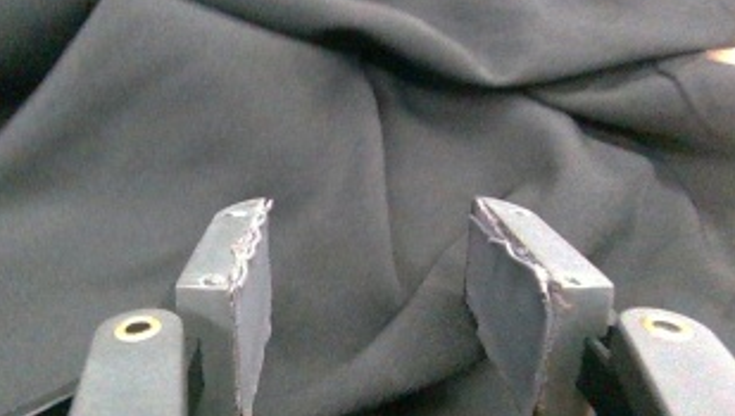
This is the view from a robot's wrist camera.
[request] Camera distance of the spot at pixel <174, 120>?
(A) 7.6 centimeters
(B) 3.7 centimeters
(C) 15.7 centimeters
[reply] (C)
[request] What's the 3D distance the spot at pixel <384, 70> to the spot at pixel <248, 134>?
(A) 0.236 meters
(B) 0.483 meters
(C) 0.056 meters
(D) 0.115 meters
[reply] (C)
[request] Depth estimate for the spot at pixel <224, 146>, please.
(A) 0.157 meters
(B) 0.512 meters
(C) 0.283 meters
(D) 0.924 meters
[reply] (A)
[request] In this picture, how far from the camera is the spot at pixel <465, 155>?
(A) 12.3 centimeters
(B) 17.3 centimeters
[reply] (B)
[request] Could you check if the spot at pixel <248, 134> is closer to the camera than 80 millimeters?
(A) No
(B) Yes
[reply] (A)
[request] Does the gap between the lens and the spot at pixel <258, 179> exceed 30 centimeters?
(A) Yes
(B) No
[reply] (B)
